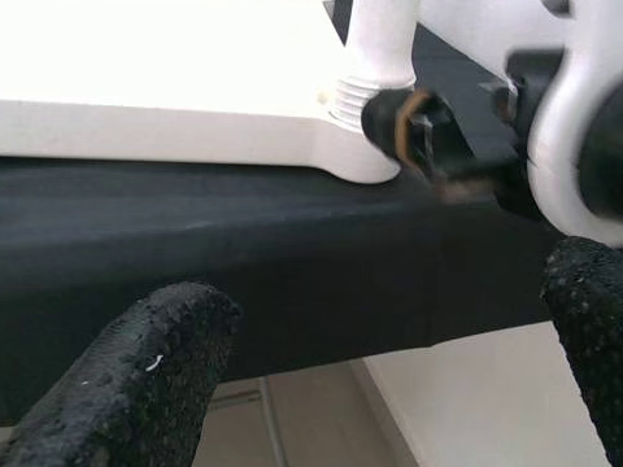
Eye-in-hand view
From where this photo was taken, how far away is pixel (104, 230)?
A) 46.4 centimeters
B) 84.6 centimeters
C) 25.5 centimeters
C) 25.5 centimeters
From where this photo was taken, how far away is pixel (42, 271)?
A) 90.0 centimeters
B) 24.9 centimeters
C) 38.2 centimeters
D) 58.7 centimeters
B) 24.9 centimeters
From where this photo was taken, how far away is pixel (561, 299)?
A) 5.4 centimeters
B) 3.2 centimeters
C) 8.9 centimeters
C) 8.9 centimeters
